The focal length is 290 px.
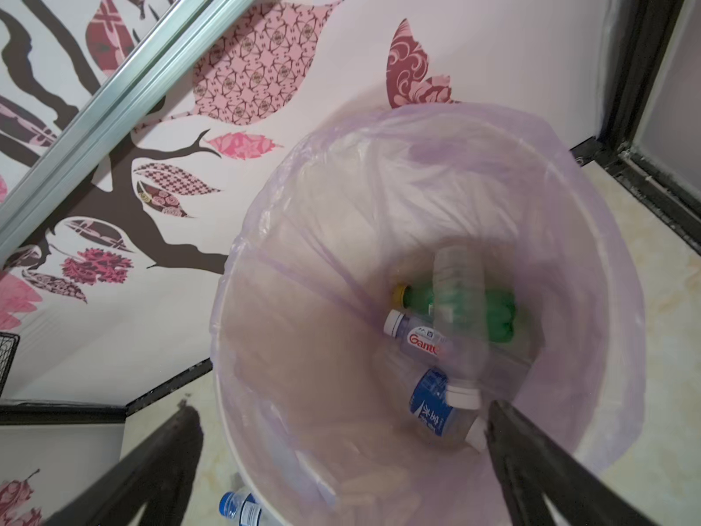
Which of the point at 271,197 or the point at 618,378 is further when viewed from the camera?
the point at 271,197

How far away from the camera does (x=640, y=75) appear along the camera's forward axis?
356 millimetres

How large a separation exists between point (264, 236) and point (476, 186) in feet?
0.635

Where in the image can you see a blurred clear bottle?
(458, 282)

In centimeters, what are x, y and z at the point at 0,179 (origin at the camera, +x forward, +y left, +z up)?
(28.4, 35.4, 7.9)

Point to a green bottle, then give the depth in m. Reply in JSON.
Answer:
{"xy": [503, 319], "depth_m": 0.374}

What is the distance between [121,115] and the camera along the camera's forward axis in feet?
0.784

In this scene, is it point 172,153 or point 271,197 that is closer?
point 271,197

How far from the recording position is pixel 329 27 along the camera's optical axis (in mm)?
269

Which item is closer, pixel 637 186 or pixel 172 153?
pixel 172 153

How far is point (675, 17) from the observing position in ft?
0.996

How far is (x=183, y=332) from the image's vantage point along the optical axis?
607 millimetres

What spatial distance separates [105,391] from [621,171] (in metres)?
1.102

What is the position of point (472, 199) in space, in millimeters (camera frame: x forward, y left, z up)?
(272, -112, 56)

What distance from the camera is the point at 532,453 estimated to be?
7.6cm

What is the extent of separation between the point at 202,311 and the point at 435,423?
452 mm

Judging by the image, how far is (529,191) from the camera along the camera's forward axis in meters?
0.190

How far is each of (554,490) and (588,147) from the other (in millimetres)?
553

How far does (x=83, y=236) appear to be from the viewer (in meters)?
0.369
